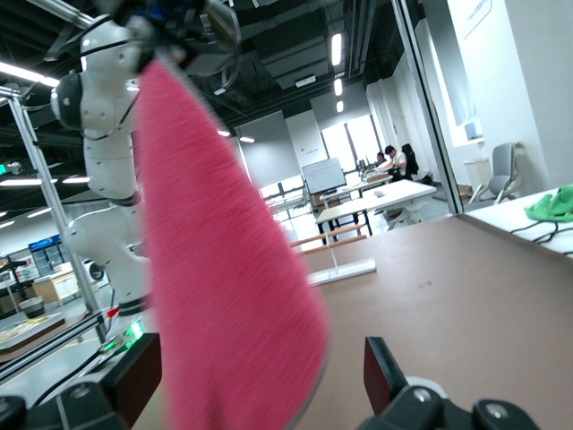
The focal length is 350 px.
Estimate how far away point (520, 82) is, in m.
2.30
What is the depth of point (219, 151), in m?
0.18
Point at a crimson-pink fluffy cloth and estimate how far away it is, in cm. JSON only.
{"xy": [242, 317], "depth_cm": 15.1}
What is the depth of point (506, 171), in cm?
256.9
